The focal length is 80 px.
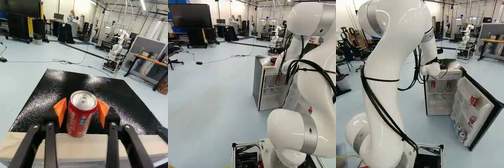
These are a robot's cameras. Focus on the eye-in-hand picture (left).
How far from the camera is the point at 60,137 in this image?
0.627ft

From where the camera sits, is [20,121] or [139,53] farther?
[139,53]

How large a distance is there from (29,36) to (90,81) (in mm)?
4316

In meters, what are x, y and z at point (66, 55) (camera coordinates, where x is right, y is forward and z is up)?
(-0.672, 3.281, 1.095)

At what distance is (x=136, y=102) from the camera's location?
38.4cm

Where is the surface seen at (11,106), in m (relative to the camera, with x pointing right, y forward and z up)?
(-0.936, 1.039, -0.296)

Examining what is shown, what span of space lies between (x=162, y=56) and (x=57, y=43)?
4.617 meters

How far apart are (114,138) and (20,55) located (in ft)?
10.016

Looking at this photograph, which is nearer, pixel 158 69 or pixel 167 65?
pixel 167 65

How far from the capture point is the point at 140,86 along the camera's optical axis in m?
2.511

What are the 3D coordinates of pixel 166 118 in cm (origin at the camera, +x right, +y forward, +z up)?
(157.7, 157.0, -65.4)

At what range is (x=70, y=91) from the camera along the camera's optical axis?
364 mm

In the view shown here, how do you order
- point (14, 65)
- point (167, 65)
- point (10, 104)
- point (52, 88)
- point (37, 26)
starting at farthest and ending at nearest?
1. point (37, 26)
2. point (167, 65)
3. point (14, 65)
4. point (10, 104)
5. point (52, 88)

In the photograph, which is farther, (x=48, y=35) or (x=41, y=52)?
(x=48, y=35)

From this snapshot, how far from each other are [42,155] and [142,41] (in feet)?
11.445

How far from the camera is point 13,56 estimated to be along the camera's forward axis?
2229 millimetres

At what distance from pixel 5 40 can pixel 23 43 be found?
0.619m

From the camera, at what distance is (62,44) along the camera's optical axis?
4.770 m

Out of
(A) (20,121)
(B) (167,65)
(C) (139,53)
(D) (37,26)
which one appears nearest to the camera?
(A) (20,121)

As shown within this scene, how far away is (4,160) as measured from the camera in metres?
0.151

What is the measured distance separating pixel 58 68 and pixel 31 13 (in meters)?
2.200

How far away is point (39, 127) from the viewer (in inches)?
4.55

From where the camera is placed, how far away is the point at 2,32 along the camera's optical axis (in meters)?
3.754
